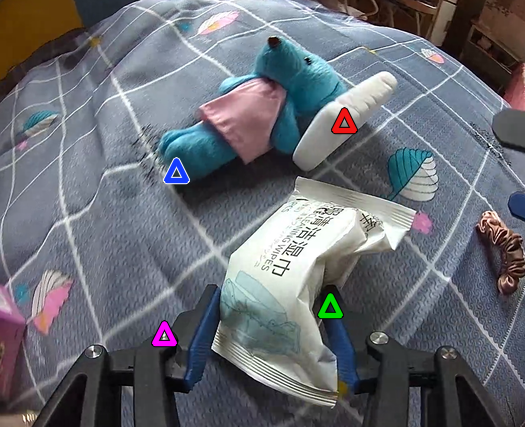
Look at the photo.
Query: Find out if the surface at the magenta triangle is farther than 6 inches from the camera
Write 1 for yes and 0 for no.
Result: 0
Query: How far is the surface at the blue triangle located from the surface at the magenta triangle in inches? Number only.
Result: 4.6
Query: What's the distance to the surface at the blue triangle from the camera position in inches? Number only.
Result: 6.5
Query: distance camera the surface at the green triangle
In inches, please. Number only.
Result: 3.7
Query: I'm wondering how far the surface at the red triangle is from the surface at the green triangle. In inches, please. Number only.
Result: 4.4
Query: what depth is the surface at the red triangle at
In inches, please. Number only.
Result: 5.6
